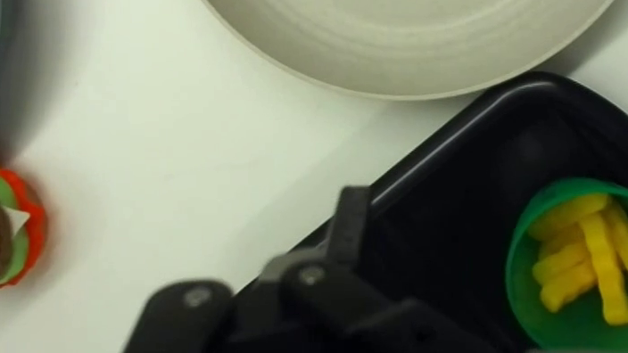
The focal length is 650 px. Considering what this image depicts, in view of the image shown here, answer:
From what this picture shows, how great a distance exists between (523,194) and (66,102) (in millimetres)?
263

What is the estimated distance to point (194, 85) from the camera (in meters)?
0.379

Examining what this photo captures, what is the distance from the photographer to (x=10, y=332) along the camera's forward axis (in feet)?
1.454

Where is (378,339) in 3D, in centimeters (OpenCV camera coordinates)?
(0.9, 2.2, 9.2)

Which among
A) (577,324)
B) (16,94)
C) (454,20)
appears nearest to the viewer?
(577,324)

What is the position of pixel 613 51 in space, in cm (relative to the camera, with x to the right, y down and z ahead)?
(15.4, -6.4, 31.5)

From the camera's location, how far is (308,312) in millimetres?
110

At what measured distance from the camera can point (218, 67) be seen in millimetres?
373

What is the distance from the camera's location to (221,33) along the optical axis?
1.210ft

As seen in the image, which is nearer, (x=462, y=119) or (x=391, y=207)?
(x=462, y=119)

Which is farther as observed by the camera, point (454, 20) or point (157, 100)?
point (157, 100)

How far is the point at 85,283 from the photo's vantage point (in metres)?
0.423

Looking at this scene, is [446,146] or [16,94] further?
[16,94]

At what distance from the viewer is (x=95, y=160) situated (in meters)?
0.404

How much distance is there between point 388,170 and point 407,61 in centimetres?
6.4

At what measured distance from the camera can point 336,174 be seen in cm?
36.9

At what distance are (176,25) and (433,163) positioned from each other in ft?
0.537

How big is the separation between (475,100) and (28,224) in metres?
0.262

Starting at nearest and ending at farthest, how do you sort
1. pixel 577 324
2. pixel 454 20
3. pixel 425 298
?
pixel 577 324 < pixel 454 20 < pixel 425 298

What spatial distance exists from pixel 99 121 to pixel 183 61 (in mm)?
62

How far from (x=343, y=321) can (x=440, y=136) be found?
0.758 ft

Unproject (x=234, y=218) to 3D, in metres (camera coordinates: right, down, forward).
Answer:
(-0.044, 0.024, 0.391)

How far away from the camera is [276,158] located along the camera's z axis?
377 millimetres
